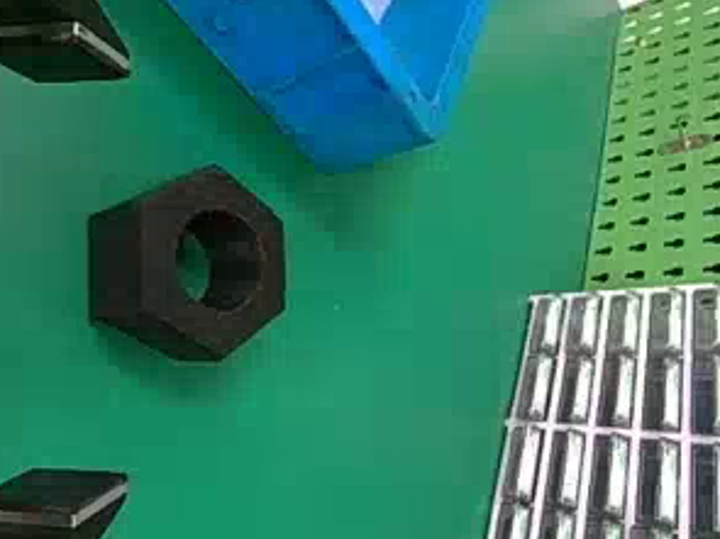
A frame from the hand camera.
[request] Give me the range from the camera to the nut @ (x=189, y=264).
(A) 30.2 centimetres
(B) 53.2 centimetres
[reply] (A)
[request] Give me the range from the camera to the surface at (x=213, y=232).
(A) 54.7 centimetres
(B) 29.4 centimetres
(C) 15.8 centimetres
(D) 101.7 centimetres
[reply] (B)
[request] Give me the range from the camera to the surface at (x=74, y=340).
(A) 25.3 centimetres
(B) 40.4 centimetres
[reply] (A)
[request] Give me the range from the camera to the surface at (x=433, y=486).
(A) 25.3 centimetres
(B) 7.7 centimetres
(C) 13.9 centimetres
(D) 45.9 centimetres
[reply] (D)
[request] Give me the range from the camera to the surface at (x=164, y=359).
(A) 28.7 centimetres
(B) 13.7 centimetres
[reply] (A)
